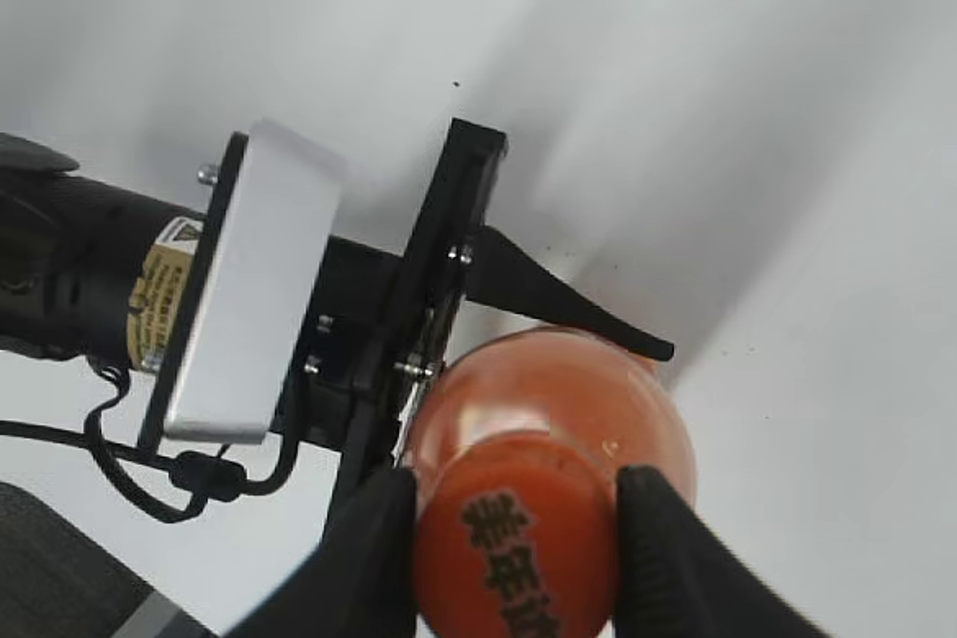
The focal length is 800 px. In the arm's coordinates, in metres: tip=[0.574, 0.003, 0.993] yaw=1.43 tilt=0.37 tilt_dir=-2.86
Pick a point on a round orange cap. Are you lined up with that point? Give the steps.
Round orange cap: at (516, 573)
Going straight down, the gripper lands at: (519, 530)
Gap right in the picture ~ 0.002 m
Gap up in the picture ~ -0.001 m
Picture right, in the arm's axes = (cos(yaw), sin(yaw)) = (cos(1.43), sin(1.43)) = (0.140, 0.990)
Picture up, in the arm's axes = (-sin(yaw), cos(yaw)) = (-0.990, 0.140)
Move = gap right * picture right + gap up * picture up = 0.002 * (0.140, 0.990) + (-0.001) * (-0.990, 0.140) = (0.001, 0.002) m
New position = tip + move = (0.574, 0.003) + (0.001, 0.002) = (0.575, 0.005) m
Distance to move = sqrt(0.001**2 + 0.002**2) = 0.002 m
Lined up (within 0.02 m)? 0.002 < 0.02, so yes
